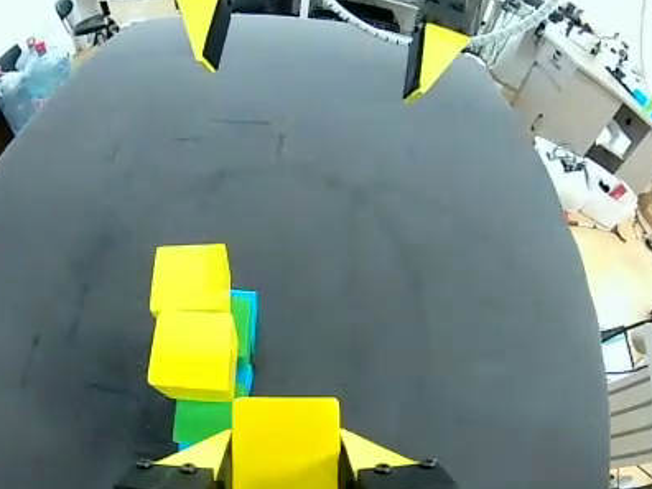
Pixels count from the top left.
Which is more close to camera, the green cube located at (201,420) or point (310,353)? the green cube located at (201,420)
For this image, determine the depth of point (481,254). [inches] about 11.3 in
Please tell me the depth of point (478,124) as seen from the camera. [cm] about 41.7 cm
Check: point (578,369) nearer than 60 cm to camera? yes
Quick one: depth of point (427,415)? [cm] about 20.0 cm
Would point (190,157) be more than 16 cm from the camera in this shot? yes
